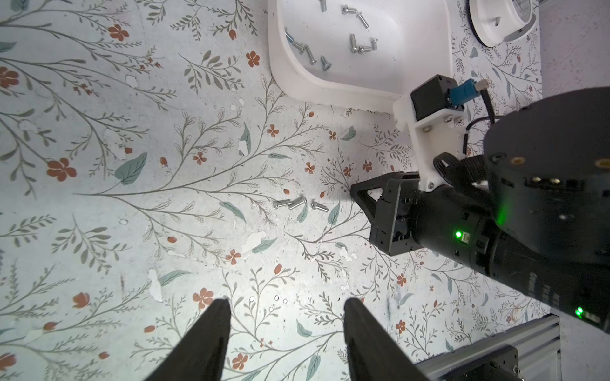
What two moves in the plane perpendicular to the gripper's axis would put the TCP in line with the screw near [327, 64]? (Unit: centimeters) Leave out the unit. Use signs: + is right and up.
(4.7, 9.8)
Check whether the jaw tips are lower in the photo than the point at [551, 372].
no
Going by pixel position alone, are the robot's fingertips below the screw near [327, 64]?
yes
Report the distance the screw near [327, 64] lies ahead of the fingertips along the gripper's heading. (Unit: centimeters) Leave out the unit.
25.1
